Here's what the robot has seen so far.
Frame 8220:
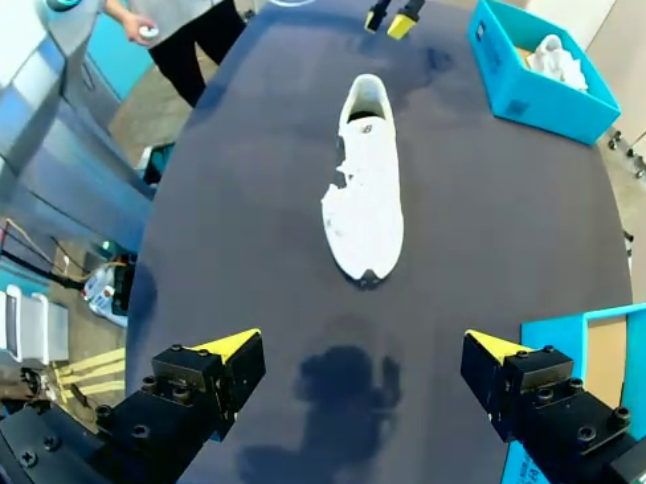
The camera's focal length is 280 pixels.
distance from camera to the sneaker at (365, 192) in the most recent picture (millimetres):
329
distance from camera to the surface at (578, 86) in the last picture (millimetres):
353
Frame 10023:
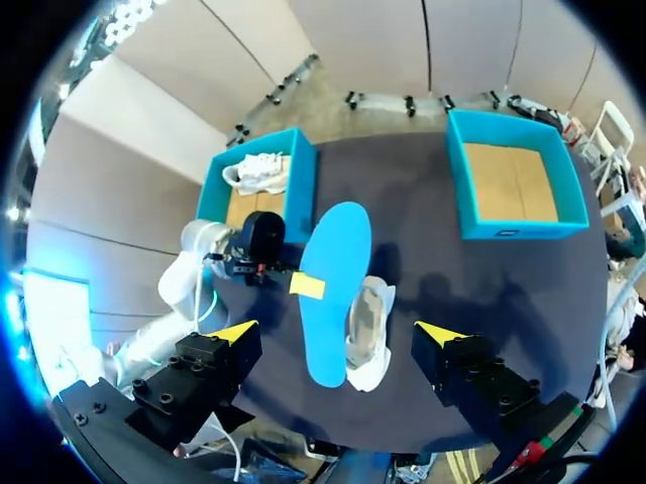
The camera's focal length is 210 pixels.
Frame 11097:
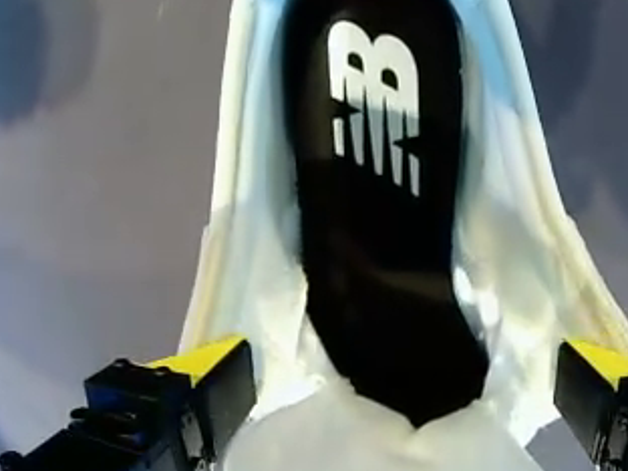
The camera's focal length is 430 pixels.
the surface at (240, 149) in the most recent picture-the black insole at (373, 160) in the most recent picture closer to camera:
surface at (240, 149) in the most recent picture
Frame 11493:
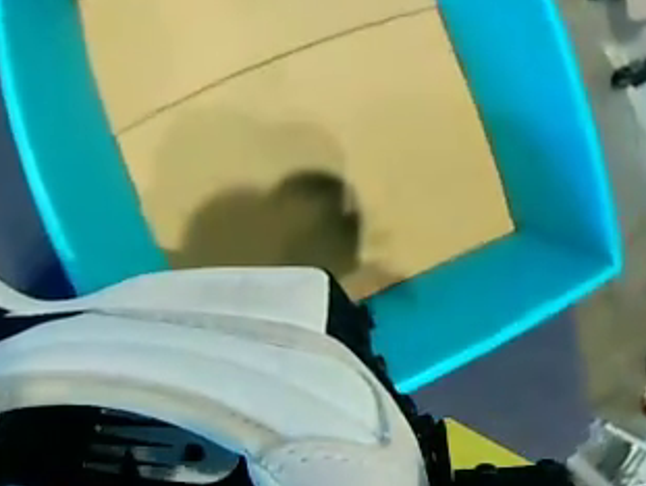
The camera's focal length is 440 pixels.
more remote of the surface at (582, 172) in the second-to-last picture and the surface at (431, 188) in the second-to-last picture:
surface at (582, 172) in the second-to-last picture
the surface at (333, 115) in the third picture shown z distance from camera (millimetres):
138
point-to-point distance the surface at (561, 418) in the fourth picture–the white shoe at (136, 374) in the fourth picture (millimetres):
491
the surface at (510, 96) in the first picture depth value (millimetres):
387
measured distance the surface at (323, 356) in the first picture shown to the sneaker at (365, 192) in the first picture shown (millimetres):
221
